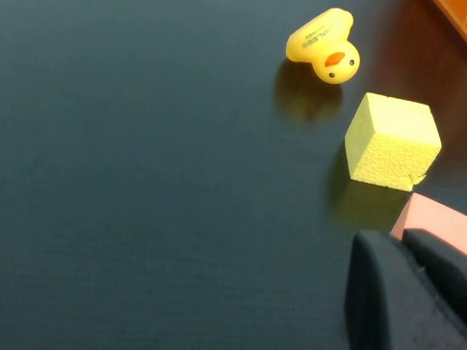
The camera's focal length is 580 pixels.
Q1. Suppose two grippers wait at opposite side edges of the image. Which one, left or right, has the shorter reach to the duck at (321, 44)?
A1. right

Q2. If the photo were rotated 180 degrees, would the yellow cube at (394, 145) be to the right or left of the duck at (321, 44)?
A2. left

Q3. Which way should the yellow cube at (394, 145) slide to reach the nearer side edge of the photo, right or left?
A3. right

